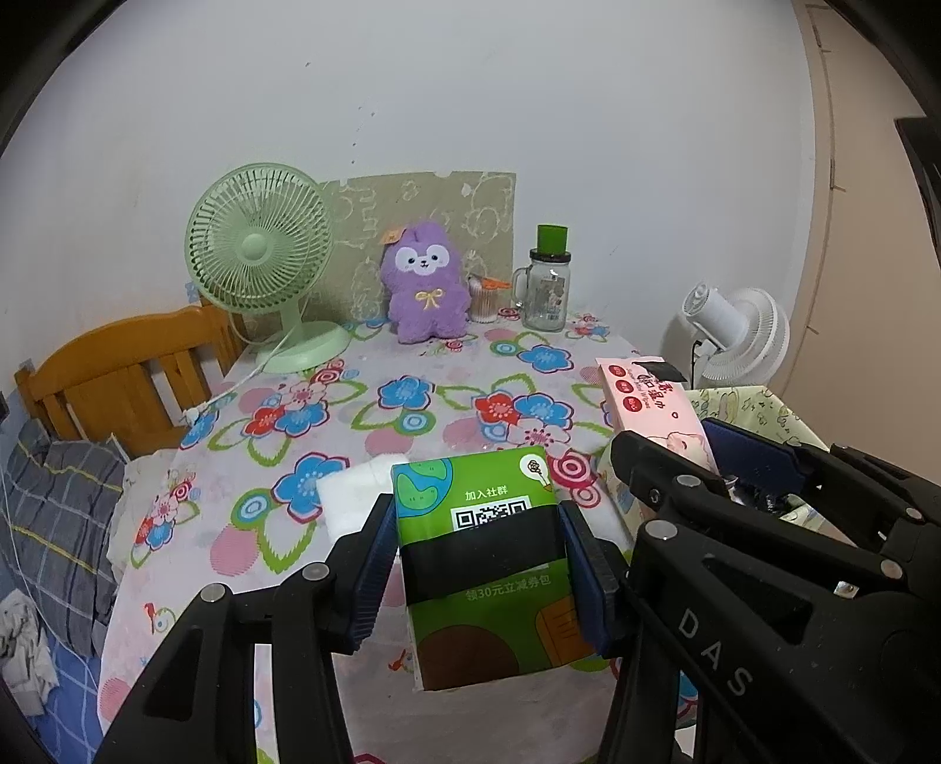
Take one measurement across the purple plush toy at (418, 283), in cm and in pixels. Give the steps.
Actual span ≈ 12.5 cm
Edge pixels: (389, 289), (461, 275)
Apparent span = √((461 − 389)² + (289 − 275)²) = 73 px
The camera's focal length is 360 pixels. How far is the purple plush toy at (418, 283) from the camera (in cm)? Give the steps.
Distance from the camera = focal length × actual span ÷ apparent span = 360 × 12.5 ÷ 73 = 61.6 cm
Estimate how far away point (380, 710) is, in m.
0.168
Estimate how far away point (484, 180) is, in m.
0.588
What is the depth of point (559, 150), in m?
0.571
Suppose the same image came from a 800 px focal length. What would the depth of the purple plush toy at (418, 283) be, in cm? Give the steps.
Distance from the camera = focal length × actual span ÷ apparent span = 800 × 12.5 ÷ 73 = 137.0 cm
